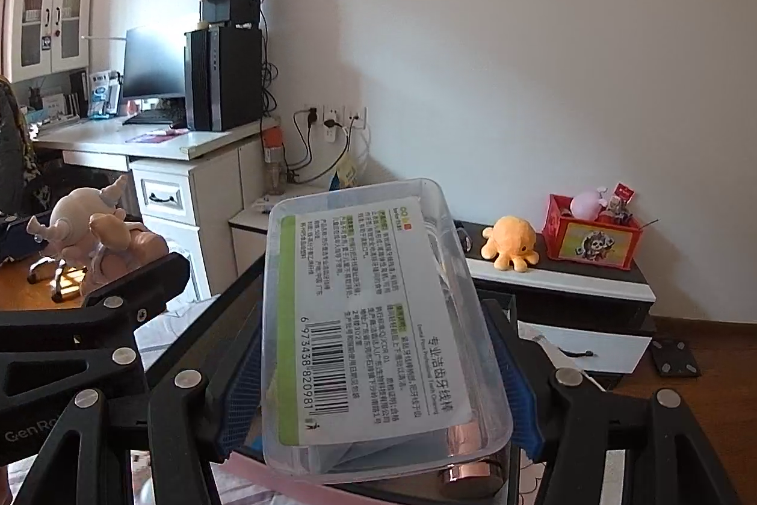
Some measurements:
### From this vantage point, how far off is the printed label at pixel 370,363? Answer in inches. Round it. Number only.
3

### With the gripper opened to 0.9 inches, will the printed label at pixel 370,363 fit between the fingers?
No.

